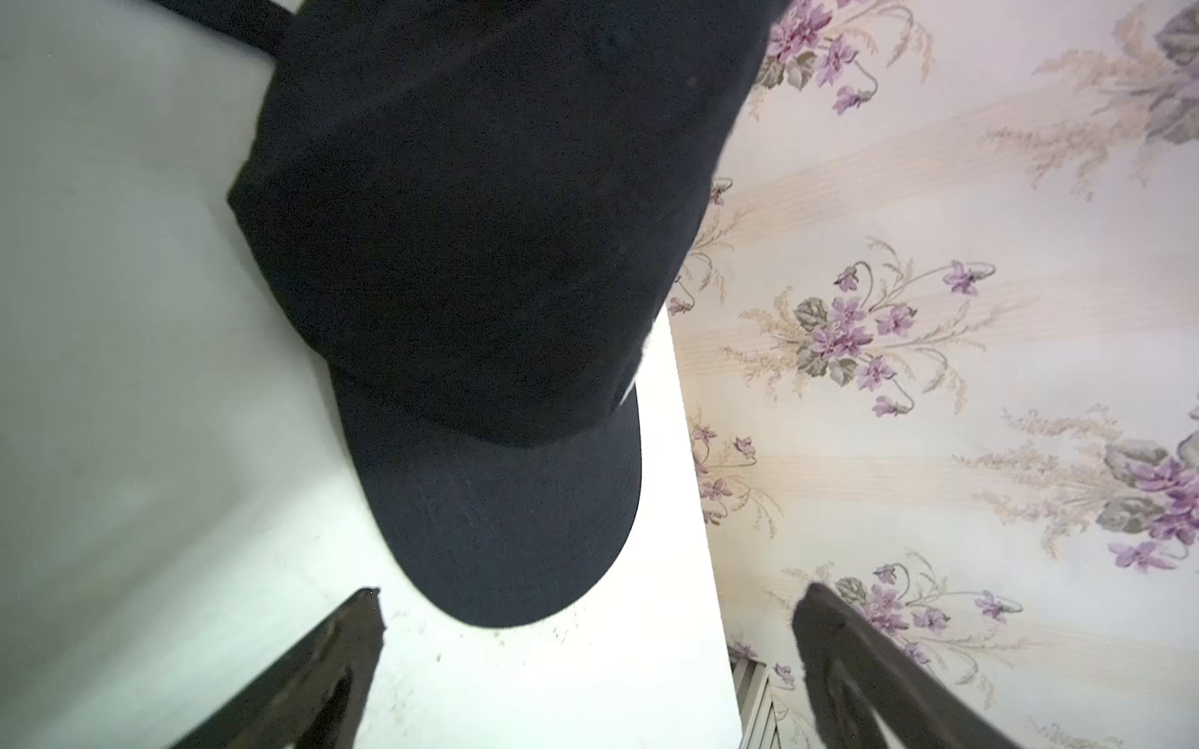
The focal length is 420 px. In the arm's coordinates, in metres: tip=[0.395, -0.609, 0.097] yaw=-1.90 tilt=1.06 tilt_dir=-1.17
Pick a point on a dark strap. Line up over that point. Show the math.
Dark strap: at (251, 27)
Going straight down, the gripper lands at: (400, 551)
Gap right in the image ≈ -0.055 m
Gap up in the image ≈ 0.147 m
Image right, in the arm's axes = (cos(yaw), sin(yaw)) = (cos(-1.90), sin(-1.90)) = (-0.323, -0.946)
Image up, in the arm's axes = (-sin(yaw), cos(yaw)) = (0.946, -0.323)
Move = gap right · image right + gap up · image up = -0.055 · (-0.323, -0.946) + 0.147 · (0.946, -0.323) = (0.157, 0.005) m
New position = tip + move = (0.395, -0.609) + (0.157, 0.005) = (0.552, -0.604) m
Length of the move = √(0.157² + 0.005²) = 0.157 m
Lined up to begin with (within 0.02 m)? 0.157 ≥ 0.02, so no
